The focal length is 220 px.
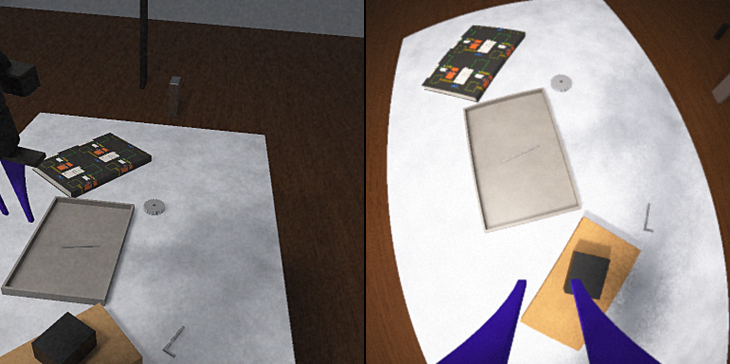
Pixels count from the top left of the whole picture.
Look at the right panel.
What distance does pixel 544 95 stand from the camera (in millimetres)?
398

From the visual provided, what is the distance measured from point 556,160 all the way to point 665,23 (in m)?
2.036

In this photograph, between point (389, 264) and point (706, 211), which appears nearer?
point (706, 211)

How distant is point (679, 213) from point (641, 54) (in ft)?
1.297

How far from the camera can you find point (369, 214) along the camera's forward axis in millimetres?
961

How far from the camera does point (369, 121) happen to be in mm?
1121

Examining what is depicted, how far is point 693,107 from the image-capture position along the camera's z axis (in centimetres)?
116.9

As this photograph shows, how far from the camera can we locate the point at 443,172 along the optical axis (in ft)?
1.222

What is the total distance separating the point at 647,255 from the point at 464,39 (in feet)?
2.068

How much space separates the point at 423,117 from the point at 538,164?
271mm

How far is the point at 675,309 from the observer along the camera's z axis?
31.2 cm

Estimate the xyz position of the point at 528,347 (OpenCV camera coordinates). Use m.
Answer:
(-0.032, 0.279, 0.296)

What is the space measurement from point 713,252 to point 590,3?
0.744 metres

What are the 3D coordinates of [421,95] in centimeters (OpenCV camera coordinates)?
(-28.7, -20.7, 42.0)

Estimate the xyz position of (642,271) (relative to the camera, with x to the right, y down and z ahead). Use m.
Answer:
(0.166, 0.151, 0.332)

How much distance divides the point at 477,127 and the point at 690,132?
1.251 metres

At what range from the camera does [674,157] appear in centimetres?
38.7

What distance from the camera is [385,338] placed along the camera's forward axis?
0.774m

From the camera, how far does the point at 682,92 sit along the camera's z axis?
1.194 m
